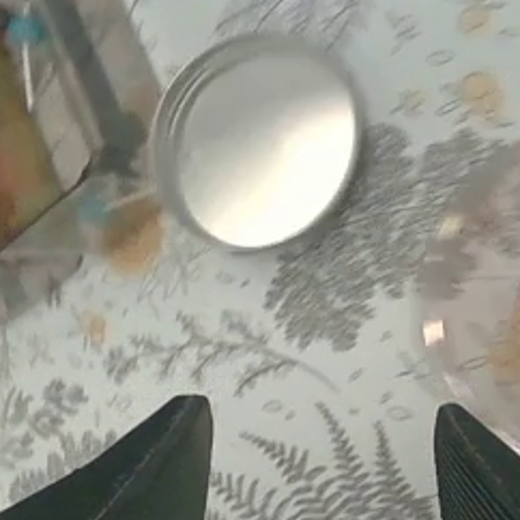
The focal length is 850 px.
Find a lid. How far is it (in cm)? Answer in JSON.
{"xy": [256, 123], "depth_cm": 34.9}
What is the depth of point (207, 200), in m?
0.363
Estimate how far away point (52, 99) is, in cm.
41.1
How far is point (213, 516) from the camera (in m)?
0.381
